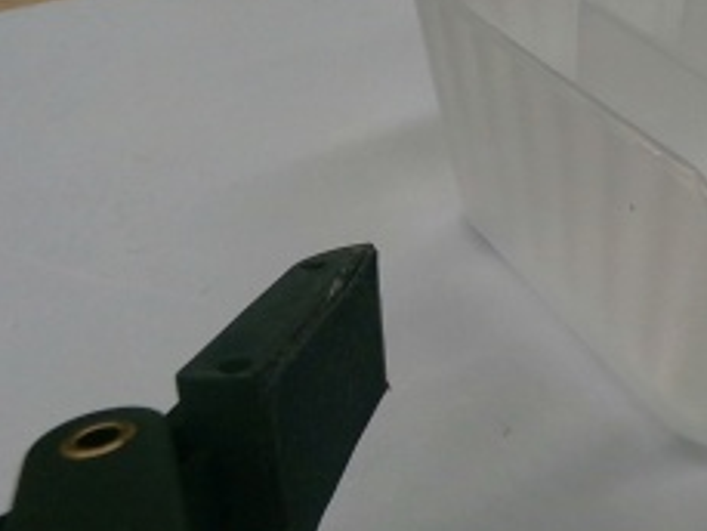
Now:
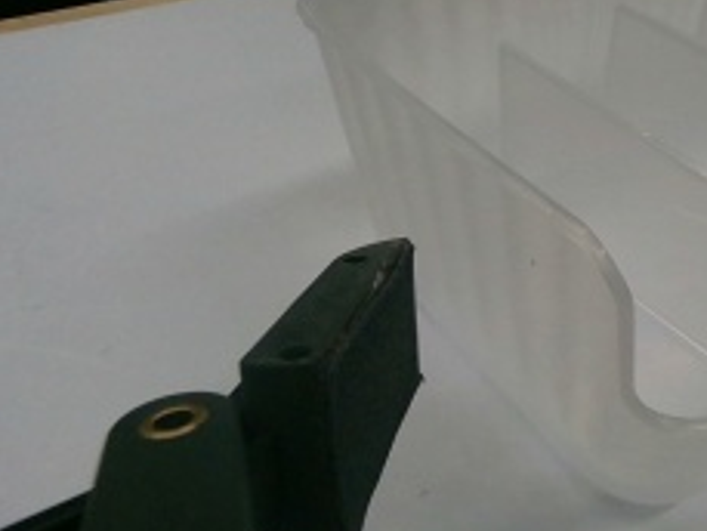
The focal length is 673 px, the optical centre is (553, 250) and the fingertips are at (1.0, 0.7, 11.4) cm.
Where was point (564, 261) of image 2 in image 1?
[667, 205]
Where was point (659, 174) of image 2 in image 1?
out of view
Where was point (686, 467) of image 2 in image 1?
out of view
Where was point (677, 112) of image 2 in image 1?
out of view
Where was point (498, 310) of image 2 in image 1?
[586, 256]
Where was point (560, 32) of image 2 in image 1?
out of view
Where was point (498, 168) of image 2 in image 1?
[603, 112]
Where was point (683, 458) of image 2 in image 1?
out of view
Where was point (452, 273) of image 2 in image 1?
[539, 222]
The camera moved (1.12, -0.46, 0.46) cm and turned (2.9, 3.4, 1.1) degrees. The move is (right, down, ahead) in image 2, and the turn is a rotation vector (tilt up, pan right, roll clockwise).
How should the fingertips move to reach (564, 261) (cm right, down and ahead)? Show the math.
Same point in image 1: (667, 205)
Lens distortion: small
Corrected for the turn = (667, 205) rotated by (-2.9, -3.4, -1.1) degrees = (626, 238)
Shift in x = 626 − 564 = 62 px
Pixels from centre = 626 − 553 = 73 px
Depth = (focal length × move right − pixels from centre × move ahead) ÷ shift = (673 × 1.12 − 73 × 0.46) ÷ 62 = (753.76 − 33.58) ÷ 62 = 720.18 ÷ 62 = 11.6 cm
Right of the camera = (x − centre x) × depth ÷ focal length = (564 − 553) × 11.6 ÷ 673 = 0.2 cm
Down from the camera = (y − centre y) × depth ÷ focal length = (261 − 250) × 11.6 ÷ 673 = 0.2 cm
From the fingertips = (right, down, depth) − fingertips = (0.2, 0.2, 11.6) − (1.0, 0.7, 11.4) = (-0.8, -0.5, 0.2) cm
Between the fingers? yes
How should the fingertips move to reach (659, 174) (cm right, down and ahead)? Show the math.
Same point in image 1: out of view, so can't triangulate
Estimated depth ≈ 18.8 cm
Right of the camera = (x − centre x) × depth ÷ focal length = (659 − 553) × 18.8 ÷ 673 = 3.0 cm
Down from the camera = (y − centre y) × depth ÷ focal length = (174 − 250) × 18.8 ÷ 673 = -2.1 cm
From the fingertips = (right, down, depth) − fingertips = (3.0, -2.1, 18.8) − (1.0, 0.7, 11.4) = (2.0, -2.8, 7.4) cm
Between the fingers? no
